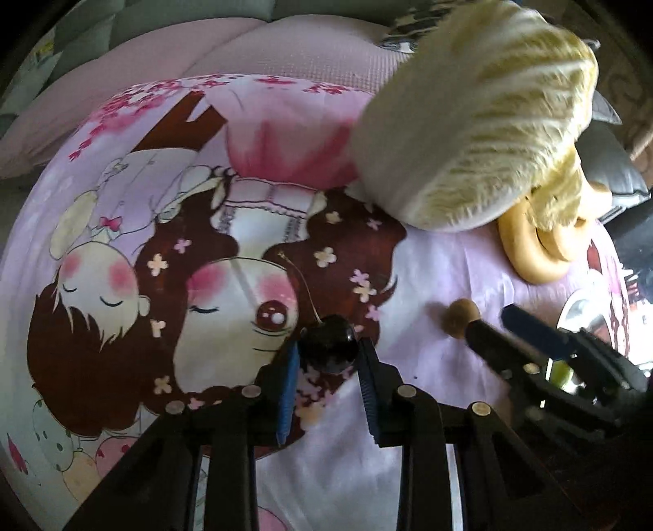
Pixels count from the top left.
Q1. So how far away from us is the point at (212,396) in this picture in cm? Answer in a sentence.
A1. In this image, the depth of the point at (212,396) is roughly 12 cm.

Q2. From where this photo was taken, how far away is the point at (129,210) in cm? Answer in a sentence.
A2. The distance between the lens and the point at (129,210) is 14 cm.

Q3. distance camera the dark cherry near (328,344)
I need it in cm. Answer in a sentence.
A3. The image puts the dark cherry near (328,344) at a depth of 12 cm.

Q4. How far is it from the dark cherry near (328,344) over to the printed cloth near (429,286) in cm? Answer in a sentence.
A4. Taking depth into account, the dark cherry near (328,344) and the printed cloth near (429,286) are 9 cm apart.

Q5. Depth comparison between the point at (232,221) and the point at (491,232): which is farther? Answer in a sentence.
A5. From the camera's viewpoint, the farther of the point at (232,221) and the point at (491,232) is the point at (491,232).

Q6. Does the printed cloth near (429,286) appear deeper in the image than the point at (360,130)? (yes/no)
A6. Yes.

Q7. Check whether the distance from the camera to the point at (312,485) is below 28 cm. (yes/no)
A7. Yes.

